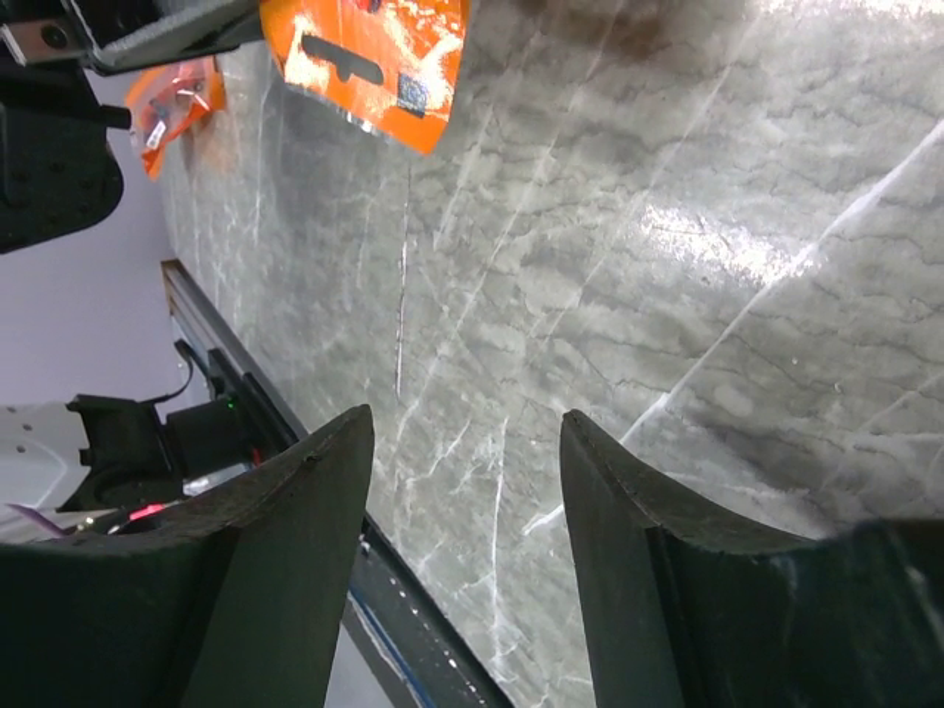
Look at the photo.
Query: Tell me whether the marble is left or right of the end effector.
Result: To reach the marble, the hand has to go right.
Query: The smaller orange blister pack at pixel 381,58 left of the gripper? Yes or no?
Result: yes
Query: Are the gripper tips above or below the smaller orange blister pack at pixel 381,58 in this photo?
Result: In the photo, the gripper tips are below the smaller orange blister pack at pixel 381,58.
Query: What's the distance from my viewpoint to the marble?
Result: The distance between the lens and the marble is 14.5 centimetres.
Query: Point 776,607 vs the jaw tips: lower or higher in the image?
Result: Point 776,607 is lower in the image.
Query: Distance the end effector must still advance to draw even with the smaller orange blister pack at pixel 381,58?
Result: In the gripper's forward direction, the gap from the tips to the smaller orange blister pack at pixel 381,58 measures 4.4 centimetres.
